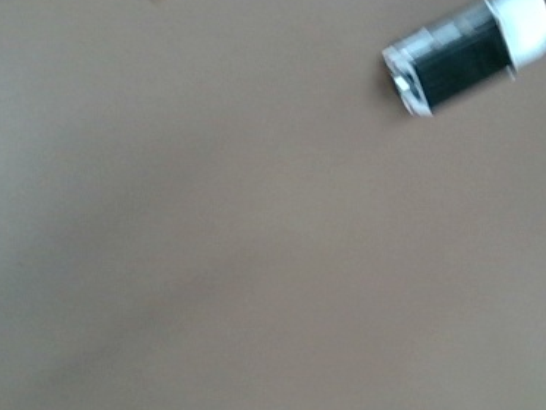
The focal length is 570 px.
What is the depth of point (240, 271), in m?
0.499
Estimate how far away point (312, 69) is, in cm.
44.5
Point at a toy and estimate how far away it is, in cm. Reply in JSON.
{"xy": [464, 49], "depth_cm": 43.4}
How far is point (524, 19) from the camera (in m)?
0.438
